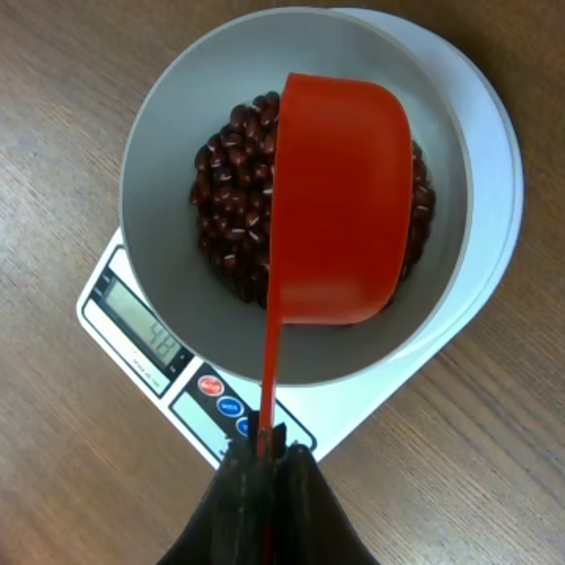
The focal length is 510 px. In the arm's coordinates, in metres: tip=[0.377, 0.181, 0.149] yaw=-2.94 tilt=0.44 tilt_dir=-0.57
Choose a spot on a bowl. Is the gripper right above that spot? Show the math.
Bowl: pixel (280, 41)
Spot straight below the gripper: (352, 364)
Offset right in the image ≈ -0.028 m
Offset up in the image ≈ 0.105 m
Image right, in the arm's axes = (cos(yaw), sin(yaw)) = (cos(-2.94), sin(-2.94)) = (-0.980, -0.200)
Image up, in the arm's axes = (-sin(yaw), cos(yaw)) = (0.200, -0.980)
Move = offset right · image right + offset up · image up = -0.028 · (-0.980, -0.200) + 0.105 · (0.200, -0.980) = (0.048, -0.097) m
New position = tip + move = (0.377, 0.181) + (0.048, -0.097) = (0.425, 0.084) m
Distance to move = √(0.048² + (-0.097)²) = 0.108 m
Lined up (within 0.02 m)? 0.108 ≥ 0.02, so no
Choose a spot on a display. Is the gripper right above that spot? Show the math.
Display: pixel (123, 303)
Spot straight below the gripper: (352, 364)
Offset right in the image ≈ -0.137 m
Offset up in the image ≈ 0.000 m
Image right, in the arm's axes = (cos(yaw), sin(yaw)) = (cos(-2.94), sin(-2.94)) = (-0.980, -0.200)
Image up, in the arm's axes = (-sin(yaw), cos(yaw)) = (0.200, -0.980)
Move = offset right · image right + offset up · image up = -0.137 · (-0.980, -0.200) + 0.000 · (0.200, -0.980) = (0.134, 0.027) m
New position = tip + move = (0.377, 0.181) + (0.134, 0.027) = (0.511, 0.208) m
Distance to move = √(0.134² + 0.027²) = 0.137 m
Lined up (within 0.02 m)? 0.137 ≥ 0.02, so no
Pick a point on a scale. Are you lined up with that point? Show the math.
Scale: pixel (204, 397)
Spot straight below the gripper: (352, 364)
Offset right in the image ≈ -0.089 m
Offset up in the image ≈ -0.046 m
Image right, in the arm's axes = (cos(yaw), sin(yaw)) = (cos(-2.94), sin(-2.94)) = (-0.980, -0.200)
Image up, in the arm's axes = (-sin(yaw), cos(yaw)) = (0.200, -0.980)
Move = offset right · image right + offset up · image up = -0.089 · (-0.980, -0.200) + (-0.046) · (0.200, -0.980) = (0.078, 0.063) m
New position = tip + move = (0.377, 0.181) + (0.078, 0.063) = (0.455, 0.244) m
Distance to move = √(0.078² + 0.063²) = 0.100 m
Lined up (within 0.02 m)? 0.100 ≥ 0.02, so no
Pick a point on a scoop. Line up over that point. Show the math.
Scoop: pixel (322, 214)
Spot straight below the gripper: (352, 364)
Offset right in the image ≈ 0.007 m (as if seen from straight overhead; perspective puts the point's pixel left of the landing spot)
Offset up in the image ≈ 0.048 m
Image right, in the arm's axes = (cos(yaw), sin(yaw)) = (cos(-2.94), sin(-2.94)) = (-0.980, -0.200)
Image up, in the arm's axes = (-sin(yaw), cos(yaw)) = (0.200, -0.980)
Move = offset right · image right + offset up · image up = 0.007 · (-0.980, -0.200) + 0.048 · (0.200, -0.980) = (0.003, -0.048) m
New position = tip + move = (0.377, 0.181) + (0.003, -0.048) = (0.380, 0.133) m
Distance to move = √(0.003² + (-0.048)²) = 0.048 m
Lined up before the move (within 0.02 m)? 0.048 ≥ 0.02, so no
